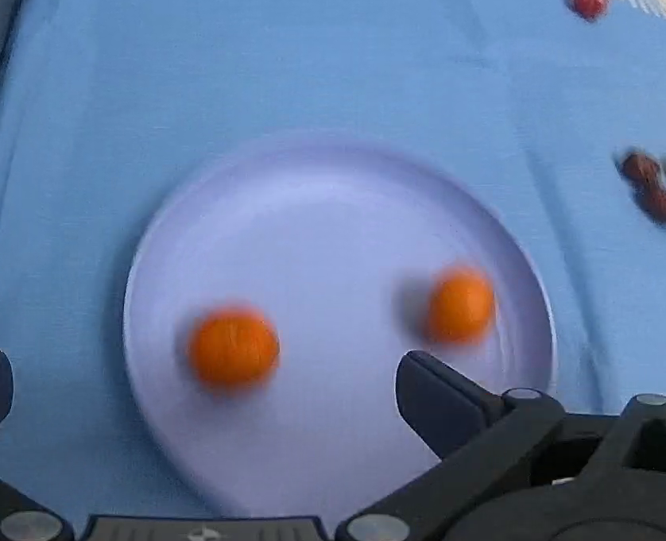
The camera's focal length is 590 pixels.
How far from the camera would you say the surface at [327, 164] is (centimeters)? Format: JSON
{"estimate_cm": 30.2}
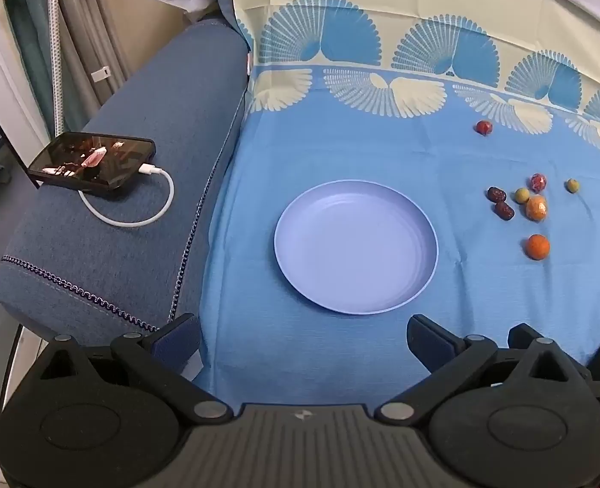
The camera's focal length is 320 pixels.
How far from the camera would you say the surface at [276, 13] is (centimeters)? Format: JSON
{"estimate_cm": 52.6}
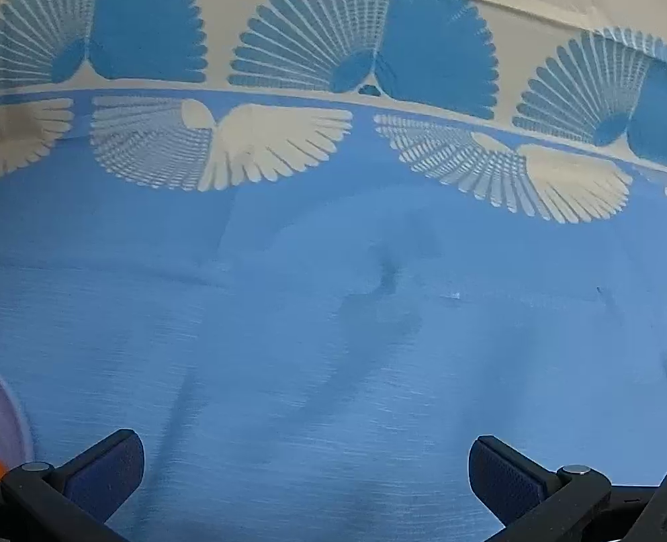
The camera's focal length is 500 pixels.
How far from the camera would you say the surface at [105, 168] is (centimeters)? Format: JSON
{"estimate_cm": 42.7}
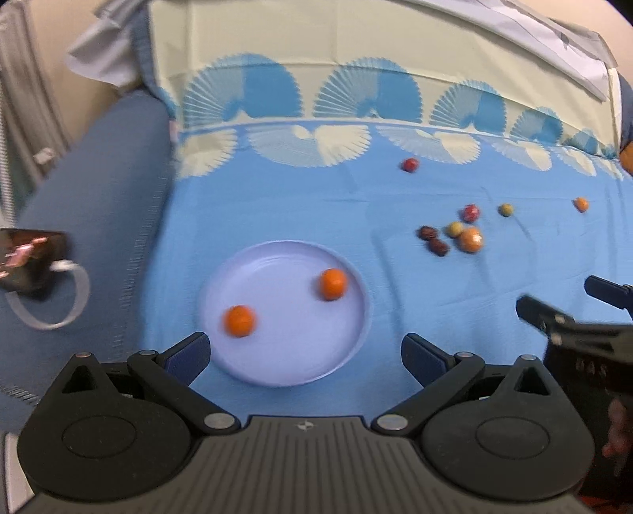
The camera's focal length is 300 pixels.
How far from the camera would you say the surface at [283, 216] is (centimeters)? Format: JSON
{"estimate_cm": 46.7}
